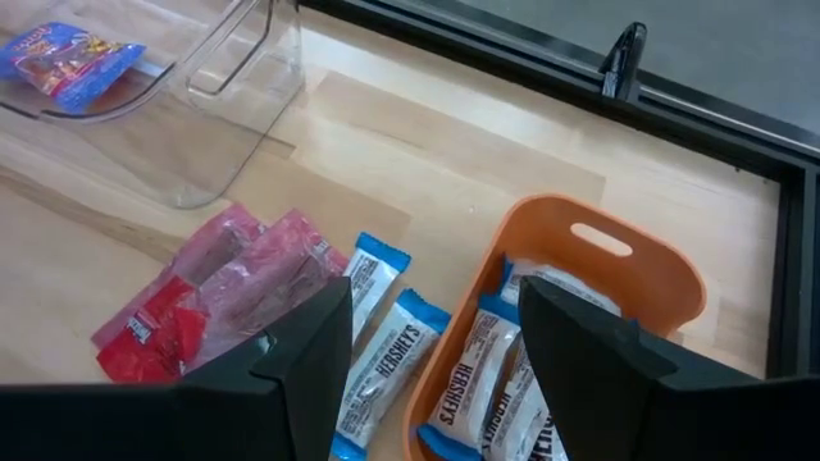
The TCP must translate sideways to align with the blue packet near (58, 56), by 268 millimeters left.
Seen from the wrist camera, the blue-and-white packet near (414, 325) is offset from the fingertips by 8 millimeters left.
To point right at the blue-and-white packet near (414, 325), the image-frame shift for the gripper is down.
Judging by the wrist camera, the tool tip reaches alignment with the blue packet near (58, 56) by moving up.
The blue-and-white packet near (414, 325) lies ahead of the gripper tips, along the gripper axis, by 103 millimeters.
